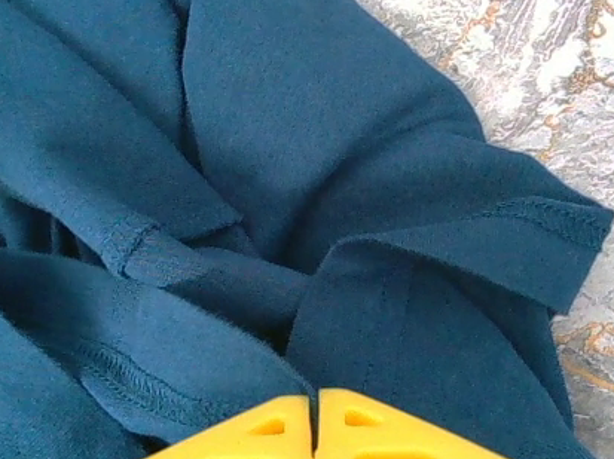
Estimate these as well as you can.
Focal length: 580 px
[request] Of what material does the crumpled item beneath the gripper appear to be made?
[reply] It appears to be made of a soft knitted fabric.
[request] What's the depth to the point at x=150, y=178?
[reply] 145 mm.
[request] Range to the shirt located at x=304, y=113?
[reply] 153 mm.
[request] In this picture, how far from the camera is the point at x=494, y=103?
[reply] 166 mm.
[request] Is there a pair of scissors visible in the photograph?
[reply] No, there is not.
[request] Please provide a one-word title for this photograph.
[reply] Laundry
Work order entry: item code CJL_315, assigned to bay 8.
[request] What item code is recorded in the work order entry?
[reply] CJL_315
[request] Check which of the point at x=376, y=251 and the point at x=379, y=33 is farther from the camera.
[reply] The point at x=379, y=33.
